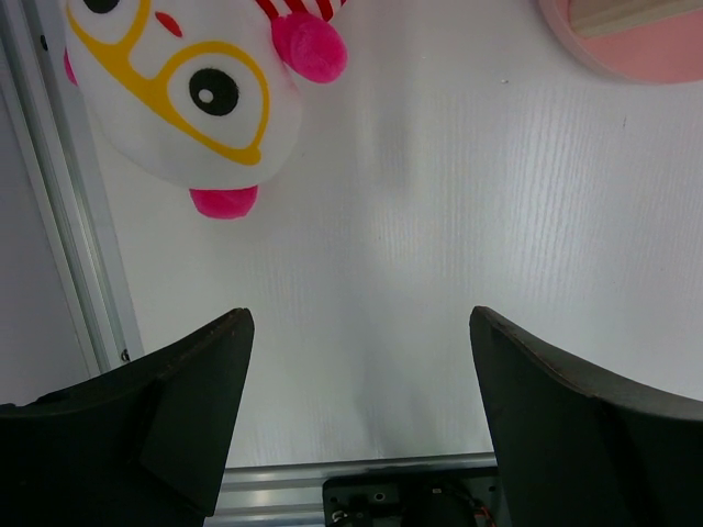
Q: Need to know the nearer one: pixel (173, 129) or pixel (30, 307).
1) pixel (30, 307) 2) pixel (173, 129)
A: 2
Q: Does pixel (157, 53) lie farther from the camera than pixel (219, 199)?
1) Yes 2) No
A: 2
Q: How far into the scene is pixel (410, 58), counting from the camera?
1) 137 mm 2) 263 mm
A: 2
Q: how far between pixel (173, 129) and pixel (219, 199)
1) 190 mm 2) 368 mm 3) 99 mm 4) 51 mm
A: 4
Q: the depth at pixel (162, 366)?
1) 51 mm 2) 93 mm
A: 2
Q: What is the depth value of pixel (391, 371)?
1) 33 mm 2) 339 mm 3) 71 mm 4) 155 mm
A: 2
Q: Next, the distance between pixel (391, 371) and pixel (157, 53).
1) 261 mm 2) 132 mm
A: 1
